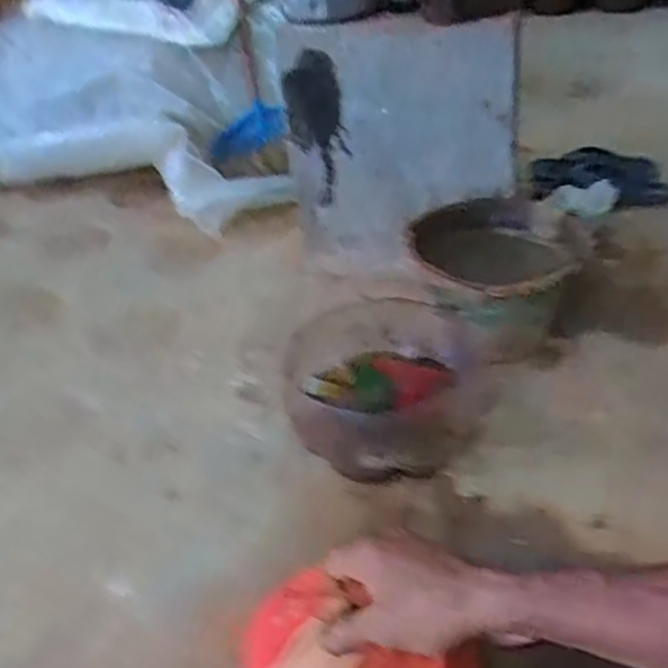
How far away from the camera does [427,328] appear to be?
0.92 meters

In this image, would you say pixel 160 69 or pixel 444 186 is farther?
pixel 160 69

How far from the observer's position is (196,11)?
58.89 inches

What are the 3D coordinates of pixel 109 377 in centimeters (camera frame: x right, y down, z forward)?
(-32.7, 6.3, 99.1)

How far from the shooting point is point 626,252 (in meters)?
1.07

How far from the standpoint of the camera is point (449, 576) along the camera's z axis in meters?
0.46

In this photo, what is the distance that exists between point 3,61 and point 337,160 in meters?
1.07

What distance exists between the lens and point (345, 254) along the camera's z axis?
120.7 centimetres

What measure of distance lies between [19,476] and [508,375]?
653mm

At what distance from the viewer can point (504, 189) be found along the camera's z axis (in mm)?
1180

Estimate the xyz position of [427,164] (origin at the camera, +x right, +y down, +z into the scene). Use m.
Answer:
(0.156, -0.282, 1.139)

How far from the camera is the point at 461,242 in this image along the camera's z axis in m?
1.05

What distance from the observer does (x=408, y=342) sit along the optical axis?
0.94 m

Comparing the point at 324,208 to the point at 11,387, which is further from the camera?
the point at 324,208

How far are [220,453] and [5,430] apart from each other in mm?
314

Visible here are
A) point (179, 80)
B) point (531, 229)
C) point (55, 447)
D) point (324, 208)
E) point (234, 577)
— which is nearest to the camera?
point (234, 577)

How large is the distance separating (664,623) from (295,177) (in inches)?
34.55

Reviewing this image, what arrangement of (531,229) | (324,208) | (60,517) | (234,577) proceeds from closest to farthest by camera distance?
1. (234,577)
2. (60,517)
3. (531,229)
4. (324,208)

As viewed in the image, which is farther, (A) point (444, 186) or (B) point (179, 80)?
(B) point (179, 80)

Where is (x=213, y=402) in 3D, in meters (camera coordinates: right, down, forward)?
(-0.171, 0.096, 0.963)

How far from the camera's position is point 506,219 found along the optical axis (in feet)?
3.28

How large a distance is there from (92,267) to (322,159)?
0.48m

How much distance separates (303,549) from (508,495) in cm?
23.3
